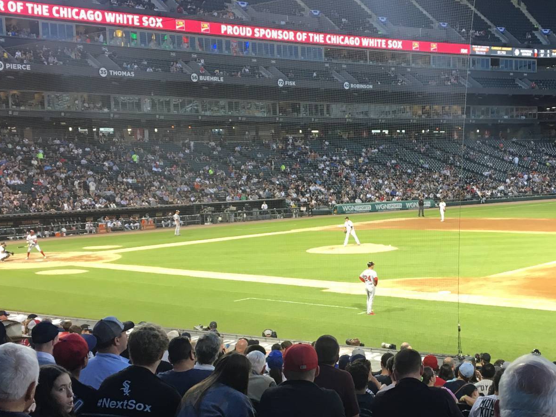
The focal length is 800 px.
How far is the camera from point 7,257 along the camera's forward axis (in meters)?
38.0

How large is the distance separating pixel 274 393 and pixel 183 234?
141 ft

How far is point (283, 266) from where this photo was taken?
3226 cm

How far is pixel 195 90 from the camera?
66800mm

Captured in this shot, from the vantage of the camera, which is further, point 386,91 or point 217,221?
point 217,221

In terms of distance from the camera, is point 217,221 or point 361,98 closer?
point 361,98

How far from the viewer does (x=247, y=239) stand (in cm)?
4439

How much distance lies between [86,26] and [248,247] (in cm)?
2870

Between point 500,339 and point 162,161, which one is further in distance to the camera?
point 162,161

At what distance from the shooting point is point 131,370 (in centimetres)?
692

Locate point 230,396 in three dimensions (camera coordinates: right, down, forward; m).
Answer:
(-0.37, 1.47, 6.21)

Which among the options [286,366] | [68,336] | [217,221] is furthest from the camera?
[217,221]

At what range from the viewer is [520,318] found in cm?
2095

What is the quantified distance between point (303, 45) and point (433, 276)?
61.3ft

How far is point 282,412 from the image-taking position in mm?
5732

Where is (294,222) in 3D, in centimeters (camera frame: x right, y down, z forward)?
(121, 102, 5575)

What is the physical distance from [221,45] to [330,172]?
44.1 feet

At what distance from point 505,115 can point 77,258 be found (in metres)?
45.9

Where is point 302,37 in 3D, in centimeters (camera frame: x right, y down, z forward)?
(139, -913, 4407)

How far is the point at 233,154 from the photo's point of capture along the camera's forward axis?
68269 mm

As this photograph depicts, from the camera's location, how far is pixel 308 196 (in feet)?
216

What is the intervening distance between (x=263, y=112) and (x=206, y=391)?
6351 cm

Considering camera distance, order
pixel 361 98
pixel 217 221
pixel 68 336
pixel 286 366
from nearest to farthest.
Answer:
1. pixel 286 366
2. pixel 68 336
3. pixel 361 98
4. pixel 217 221
